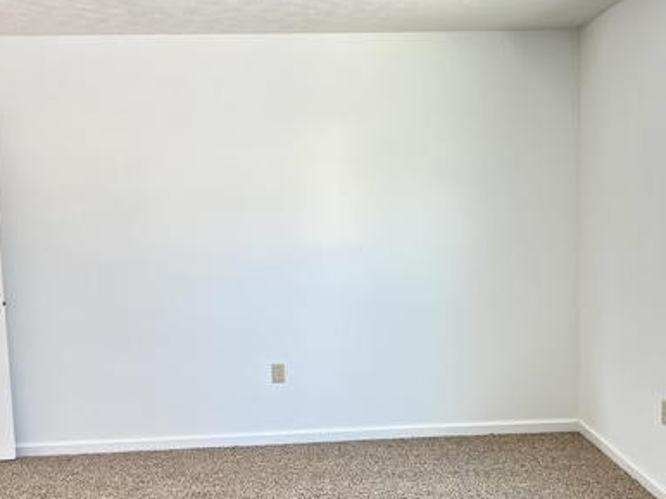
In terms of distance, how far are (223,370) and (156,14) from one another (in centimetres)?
197

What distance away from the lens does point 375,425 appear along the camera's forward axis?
173 inches

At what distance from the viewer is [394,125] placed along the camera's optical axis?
437cm

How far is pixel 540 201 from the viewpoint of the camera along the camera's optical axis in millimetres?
4404

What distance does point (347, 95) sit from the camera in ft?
14.3

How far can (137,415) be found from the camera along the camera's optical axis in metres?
4.38

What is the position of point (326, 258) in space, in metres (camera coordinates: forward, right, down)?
(4.39, -0.03, 0.05)

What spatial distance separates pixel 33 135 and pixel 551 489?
11.1ft

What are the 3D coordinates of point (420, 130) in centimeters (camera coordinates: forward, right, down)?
(438, 51, -69)

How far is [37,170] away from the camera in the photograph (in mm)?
4337

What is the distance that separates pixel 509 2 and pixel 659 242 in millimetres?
1391

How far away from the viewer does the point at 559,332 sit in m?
4.42

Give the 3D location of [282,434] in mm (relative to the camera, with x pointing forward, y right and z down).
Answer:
(4393, -304, 1110)

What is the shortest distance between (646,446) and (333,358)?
1.81 metres

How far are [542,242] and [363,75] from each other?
145 cm

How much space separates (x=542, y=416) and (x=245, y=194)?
224 centimetres

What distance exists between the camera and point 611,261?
12.7 feet

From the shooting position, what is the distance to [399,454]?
4.06 m
